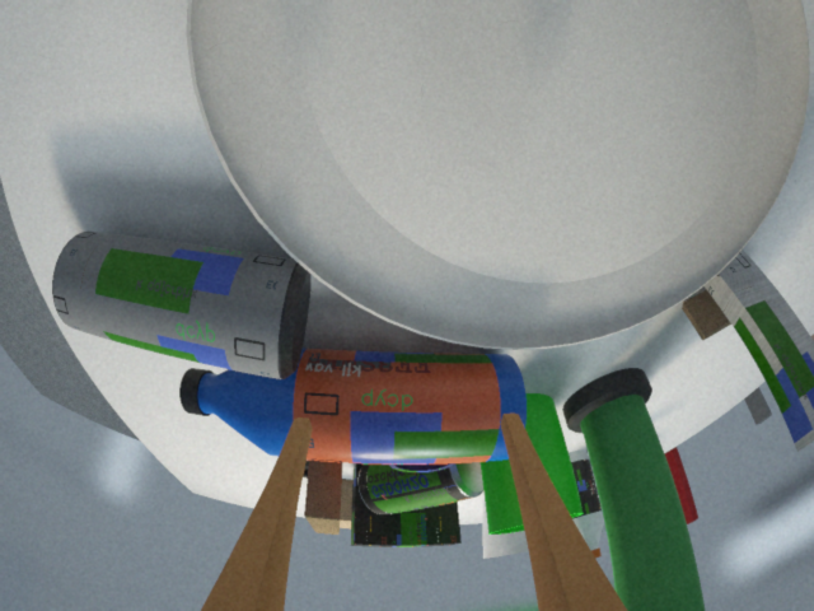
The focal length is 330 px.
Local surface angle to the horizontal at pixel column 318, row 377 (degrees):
88
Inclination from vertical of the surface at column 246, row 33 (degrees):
64
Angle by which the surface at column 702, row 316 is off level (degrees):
90
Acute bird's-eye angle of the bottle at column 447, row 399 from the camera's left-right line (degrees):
5
